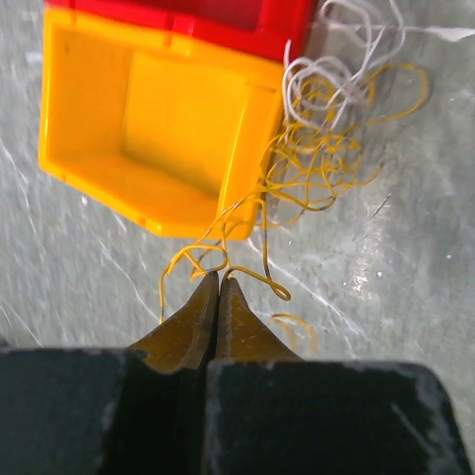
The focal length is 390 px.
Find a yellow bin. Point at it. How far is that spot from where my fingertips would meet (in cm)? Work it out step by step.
Where the fingertips would meet: at (223, 286), depth ≈ 14.9 cm
Yellow bin: at (159, 121), depth ≈ 33.7 cm
Forward = object depth - fingertip depth = 33.7 - 14.9 = 18.8 cm
Right of the fingertips ≈ -6.3 cm
Down from the fingertips ≈ -12.1 cm
Straight-line distance = √(forward² + right² + down²) = √(18.8² + (-6.3)² + (-12.1)²) = 23.2 cm
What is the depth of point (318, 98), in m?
0.259
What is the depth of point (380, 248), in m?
0.259
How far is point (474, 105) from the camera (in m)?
0.213
